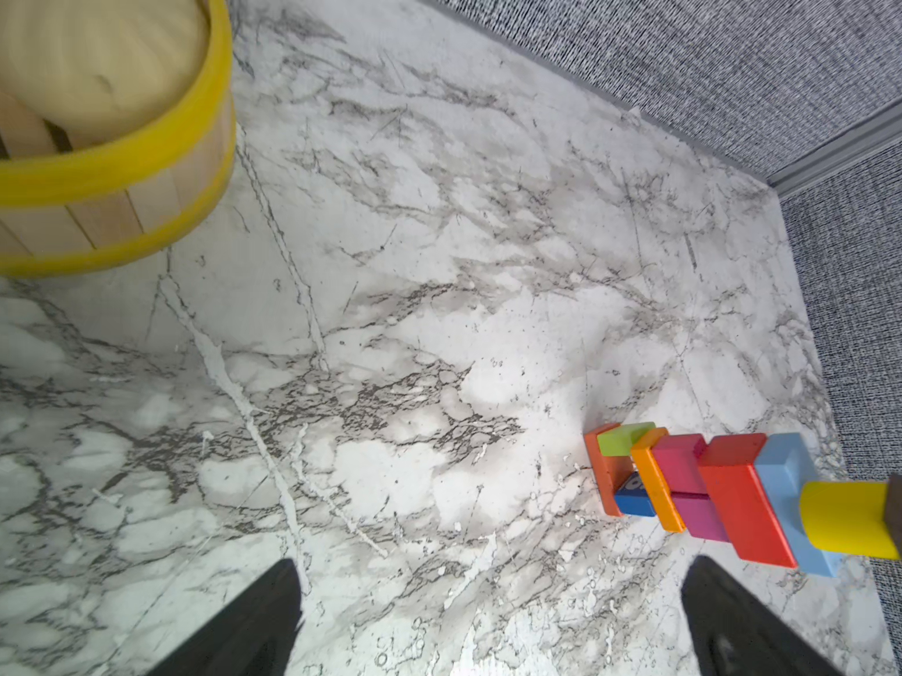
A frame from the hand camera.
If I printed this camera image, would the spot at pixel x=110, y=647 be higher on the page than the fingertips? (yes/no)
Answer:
No.
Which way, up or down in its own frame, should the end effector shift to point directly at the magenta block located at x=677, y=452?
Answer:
To aim directly at the magenta block located at x=677, y=452, the end effector must shift, in its own frame, down.
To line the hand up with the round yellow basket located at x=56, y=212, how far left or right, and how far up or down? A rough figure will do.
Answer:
Slide 149 mm to the left and 70 mm up.
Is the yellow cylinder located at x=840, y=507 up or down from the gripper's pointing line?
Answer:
In the gripper's own frame, pointing straight at the yellow cylinder located at x=840, y=507 requires the gripper to move down.
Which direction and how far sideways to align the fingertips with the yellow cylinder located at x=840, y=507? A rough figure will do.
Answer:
Probably 159 mm to the right.
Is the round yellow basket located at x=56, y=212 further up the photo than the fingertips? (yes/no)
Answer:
Yes.
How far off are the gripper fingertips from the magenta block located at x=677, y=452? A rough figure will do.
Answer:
Estimated at 182 mm.
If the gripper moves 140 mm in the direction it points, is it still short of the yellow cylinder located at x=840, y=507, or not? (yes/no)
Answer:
no
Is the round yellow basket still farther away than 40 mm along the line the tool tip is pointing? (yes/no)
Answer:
yes
